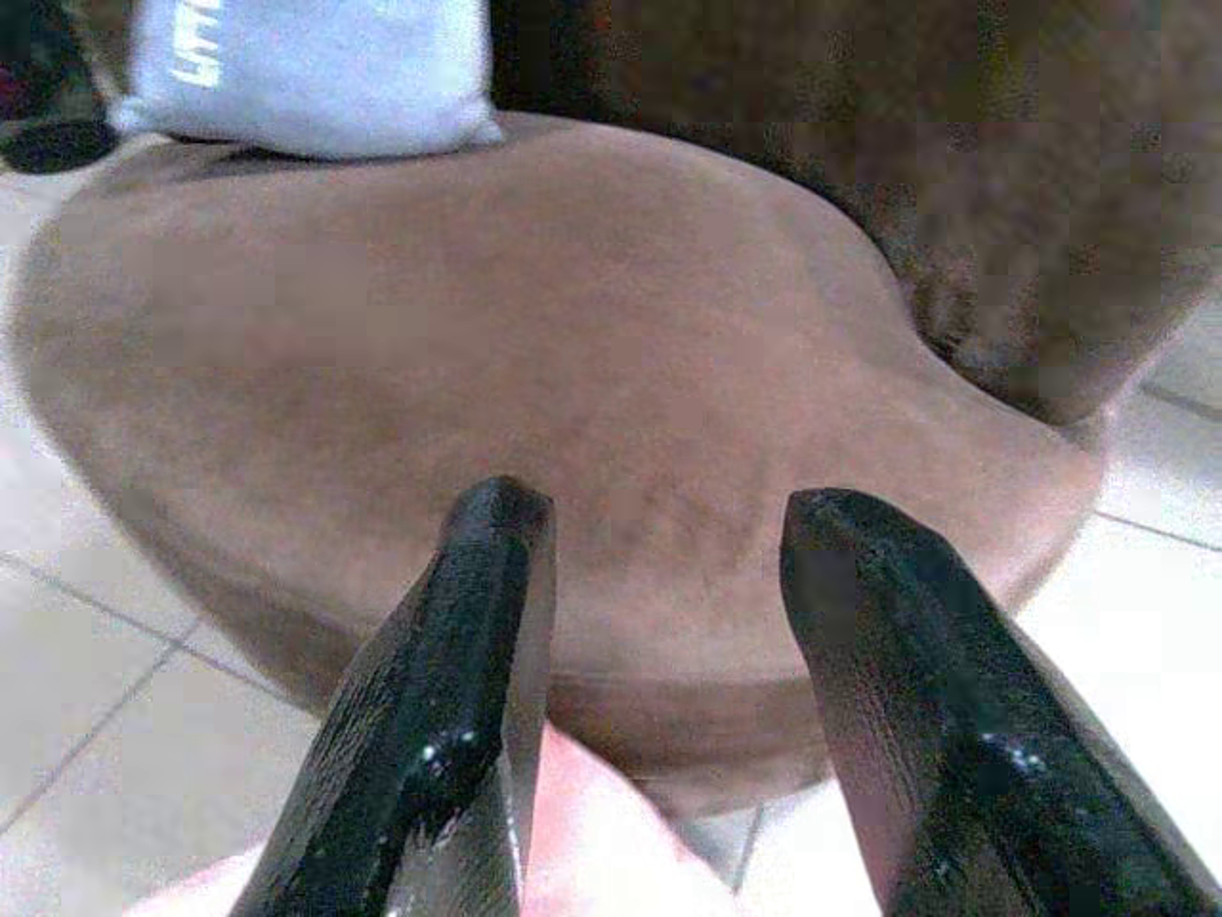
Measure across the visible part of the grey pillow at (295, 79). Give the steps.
True size ≈ 24.9 cm
Edges: (132, 79), (487, 79)
Size in pixels = 487 - 132 = 355 px
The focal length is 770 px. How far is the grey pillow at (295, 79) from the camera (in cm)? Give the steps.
Depth = focal length × true size / size in pixels = 770 × 24.9 / 355 = 54.0 cm
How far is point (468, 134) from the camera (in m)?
0.602
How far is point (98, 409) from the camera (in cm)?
43.3
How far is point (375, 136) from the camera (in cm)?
56.0
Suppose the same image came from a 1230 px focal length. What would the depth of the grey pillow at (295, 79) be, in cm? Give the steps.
Depth = focal length × true size / size in pixels = 1230 × 24.9 / 355 = 86.3 cm
